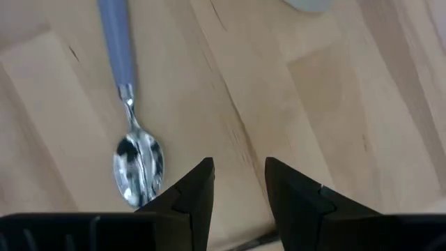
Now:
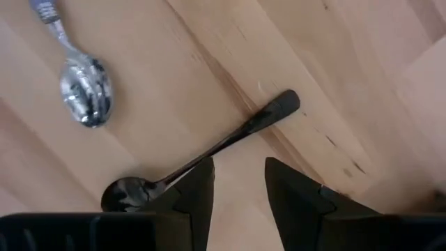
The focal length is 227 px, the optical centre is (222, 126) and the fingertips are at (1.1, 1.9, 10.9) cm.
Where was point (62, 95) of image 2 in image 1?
[113, 167]
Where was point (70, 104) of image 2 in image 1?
[120, 181]
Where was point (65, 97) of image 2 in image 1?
[116, 170]
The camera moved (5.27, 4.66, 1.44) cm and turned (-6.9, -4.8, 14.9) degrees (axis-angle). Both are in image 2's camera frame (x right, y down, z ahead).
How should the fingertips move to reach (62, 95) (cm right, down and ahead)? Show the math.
In image 1: (113, 167)
Lens distortion: small
Corrected for the turn = (113, 167) rotated by (6.9, 4.8, -14.9) degrees = (147, 161)
Parallax in x = 147 - 62 = 85 px
Pixels from centre = 147 - 222 = -75 px
Depth = (focal length * move right - pixels from centre * move ahead) / parallax = (227 * 5.27 - (-75) * 1.44) / 85 = (1196.29 - (-108)) / 85 = 1304.29 / 85 = 15.3 cm
Right of the camera ~ -10.9 cm
Down from the camera ~ -2.2 cm
From the fingertips = (right, down, depth) - fingertips = (-10.9, -2.2, 15.3) - (1.1, 1.9, 10.9) = (-12.0, -4.1, 4.4) cm
Would the fingertips close on that exact spot? no
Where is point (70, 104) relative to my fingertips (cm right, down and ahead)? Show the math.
In image 1: (120, 181)
Lens distortion: small
Corrected for the turn = (120, 181) rotated by (6.9, 4.8, -14.9) degrees = (157, 172)
Parallax in x = 157 - 70 = 87 px
Pixels from centre = 157 - 222 = -65 px
Depth = (focal length * move right - pixels from centre * move ahead) / parallax = (227 * 5.27 - (-65) * 1.44) / 87 = (1196.29 - (-93.6)) / 87 = 1289.89 / 87 = 14.8 cm
Right of the camera = (x - centre x) * depth / focal length = (70 - 222) * 14.8 / 227 = -9.9 cm
Down from the camera = (y - centre y) * depth / focal length = (104 - 126) * 14.8 / 227 = -1.4 cm
From the fingertips = (right, down, depth) - fingertips = (-9.9, -1.4, 14.8) - (1.1, 1.9, 10.9) = (-11.0, -3.3, 3.9) cm
Would the fingertips close on that exact spot? no
